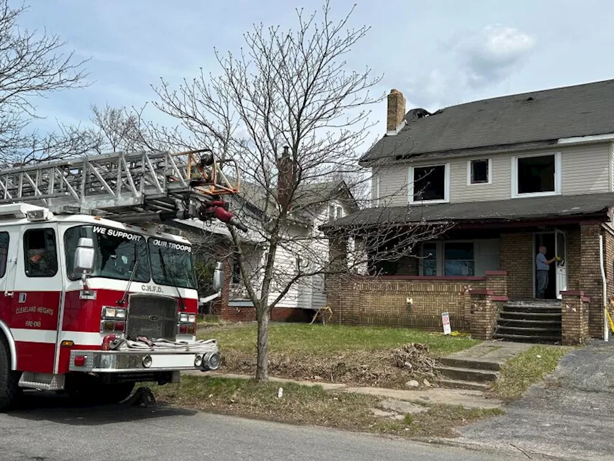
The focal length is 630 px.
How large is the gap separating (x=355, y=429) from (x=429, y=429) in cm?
87

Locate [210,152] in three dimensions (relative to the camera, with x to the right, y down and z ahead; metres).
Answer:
(-1.22, -0.99, 7.99)

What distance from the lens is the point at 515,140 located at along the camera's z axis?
19388mm

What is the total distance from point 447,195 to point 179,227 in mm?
12664

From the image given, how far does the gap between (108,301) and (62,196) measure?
2051 millimetres

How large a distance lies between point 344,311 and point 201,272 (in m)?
4.76

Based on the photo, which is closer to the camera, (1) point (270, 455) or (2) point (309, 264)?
(1) point (270, 455)

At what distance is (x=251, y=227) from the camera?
9629 millimetres

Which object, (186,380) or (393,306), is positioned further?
(393,306)

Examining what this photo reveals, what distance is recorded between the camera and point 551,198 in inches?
725

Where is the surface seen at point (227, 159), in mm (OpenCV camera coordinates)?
(-1188, -1057, 9462)

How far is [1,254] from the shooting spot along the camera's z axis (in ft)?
26.2

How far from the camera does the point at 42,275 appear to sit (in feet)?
24.7

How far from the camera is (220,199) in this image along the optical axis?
27.3 feet

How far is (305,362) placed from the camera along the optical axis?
11.3 metres

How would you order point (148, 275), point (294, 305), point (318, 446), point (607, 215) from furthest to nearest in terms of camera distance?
point (294, 305)
point (607, 215)
point (148, 275)
point (318, 446)

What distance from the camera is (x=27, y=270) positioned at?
766 cm

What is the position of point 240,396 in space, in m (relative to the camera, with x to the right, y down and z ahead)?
(-0.95, 2.36, 8.98)

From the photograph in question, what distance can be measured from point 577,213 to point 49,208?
40.8ft

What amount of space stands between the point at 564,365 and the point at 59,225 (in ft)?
29.5

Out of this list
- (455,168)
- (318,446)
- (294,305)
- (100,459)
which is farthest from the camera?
(294,305)

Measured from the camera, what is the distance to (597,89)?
71.0ft

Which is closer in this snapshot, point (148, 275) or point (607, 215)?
point (148, 275)
